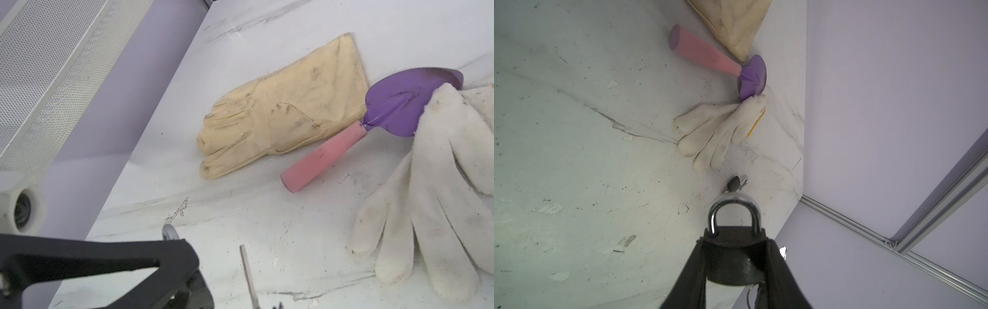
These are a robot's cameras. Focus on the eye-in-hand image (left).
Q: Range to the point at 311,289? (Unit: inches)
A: approx. 10.7 inches
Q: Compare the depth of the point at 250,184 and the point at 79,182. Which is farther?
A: the point at 79,182
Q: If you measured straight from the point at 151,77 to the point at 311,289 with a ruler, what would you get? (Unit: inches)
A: approx. 19.1 inches
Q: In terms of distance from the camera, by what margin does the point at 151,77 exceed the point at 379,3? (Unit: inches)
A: approx. 7.9 inches
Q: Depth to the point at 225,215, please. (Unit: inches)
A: approx. 14.4 inches
